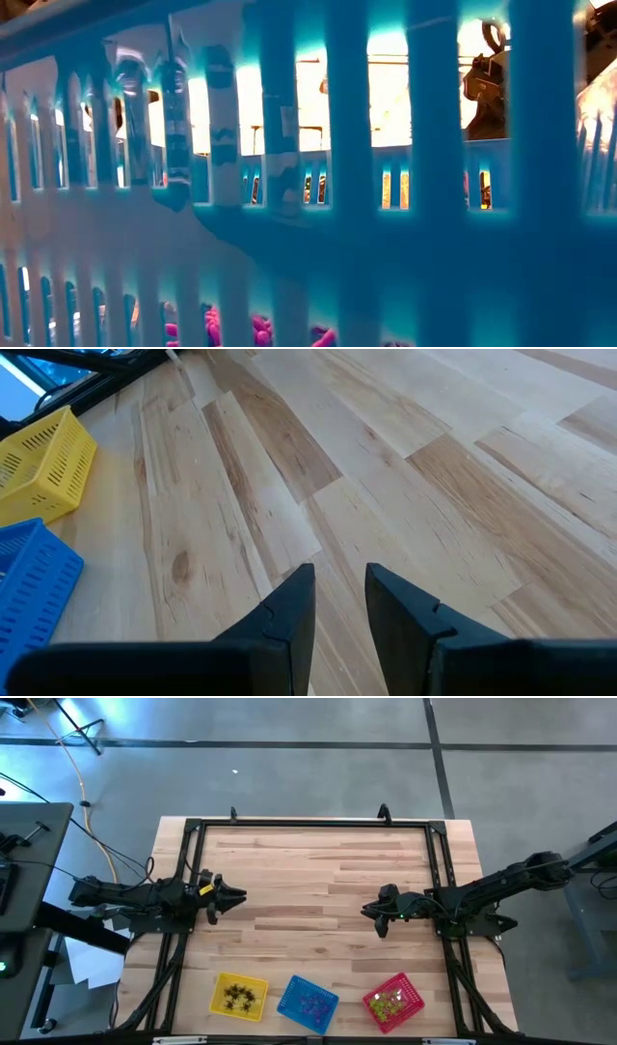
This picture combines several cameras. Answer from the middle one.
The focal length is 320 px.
- Lateral offset, tool tip to the yellow basket at x=43, y=471 (cm)?
- left: 30.3 centimeters
- Does the TCP fall short of the yellow basket at x=43, y=471 after 56 centimeters along its heading? (yes/no)
- no
